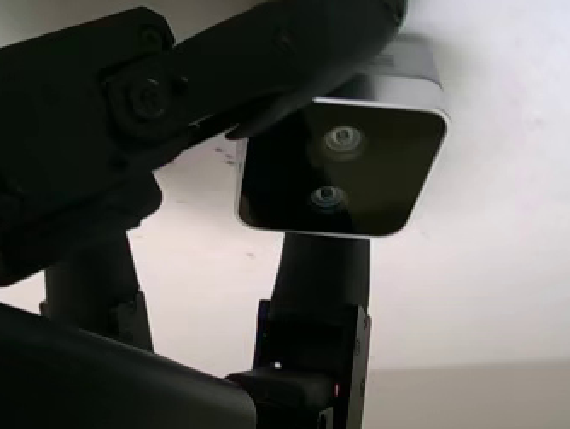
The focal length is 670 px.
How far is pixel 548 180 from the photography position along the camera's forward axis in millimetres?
225

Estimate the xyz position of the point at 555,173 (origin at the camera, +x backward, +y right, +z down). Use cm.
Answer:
(-22.1, 8.4, -1.3)

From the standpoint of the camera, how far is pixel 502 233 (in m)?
0.272

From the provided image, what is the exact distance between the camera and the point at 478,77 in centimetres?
16.8

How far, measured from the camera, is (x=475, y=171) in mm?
218

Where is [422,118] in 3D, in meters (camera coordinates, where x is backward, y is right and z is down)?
(-0.131, 0.026, -0.018)

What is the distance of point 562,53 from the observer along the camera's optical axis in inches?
6.31

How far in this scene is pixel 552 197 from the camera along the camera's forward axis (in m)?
0.239

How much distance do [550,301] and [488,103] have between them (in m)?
0.221

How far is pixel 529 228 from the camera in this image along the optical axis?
0.873 ft

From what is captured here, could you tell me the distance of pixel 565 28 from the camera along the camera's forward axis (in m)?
0.152

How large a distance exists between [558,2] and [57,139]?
110mm

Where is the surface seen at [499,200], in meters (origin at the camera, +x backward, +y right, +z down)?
(-0.241, 0.073, -0.005)

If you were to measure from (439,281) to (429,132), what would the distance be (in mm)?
212

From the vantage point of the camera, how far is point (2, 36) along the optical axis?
5.48 inches
